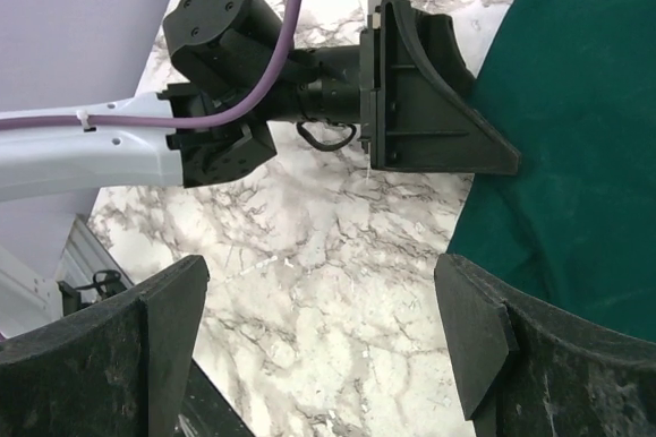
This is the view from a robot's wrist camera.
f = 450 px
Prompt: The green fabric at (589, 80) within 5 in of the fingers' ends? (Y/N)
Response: N

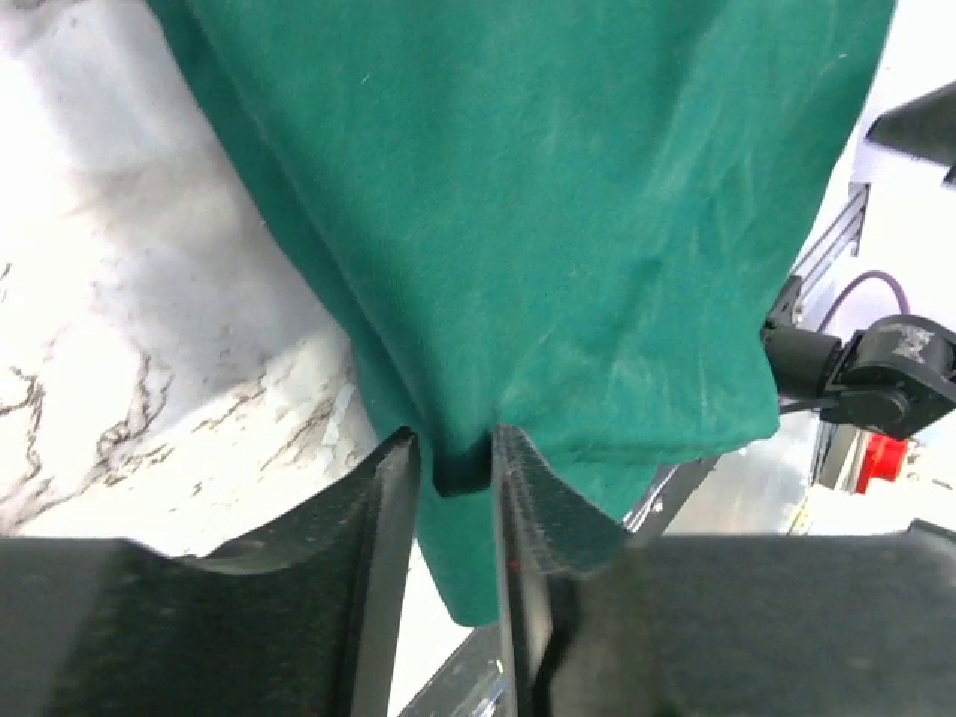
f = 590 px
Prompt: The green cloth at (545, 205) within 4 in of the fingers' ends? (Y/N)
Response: Y

